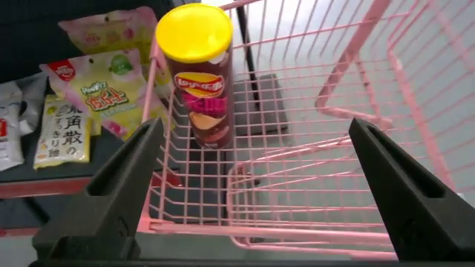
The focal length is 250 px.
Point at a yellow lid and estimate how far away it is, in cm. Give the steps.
Pixel: (194, 32)
Edge pixels: (155, 33), (231, 33)
Span in pixels = 231 - 155 = 76 px
Actual span ~ 6.9 cm
Depth = focal length * actual span / span in pixels = 250 * 6.9 / 76 = 22.7 cm
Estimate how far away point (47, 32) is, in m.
0.542
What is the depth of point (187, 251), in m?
0.885
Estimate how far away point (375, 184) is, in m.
0.101
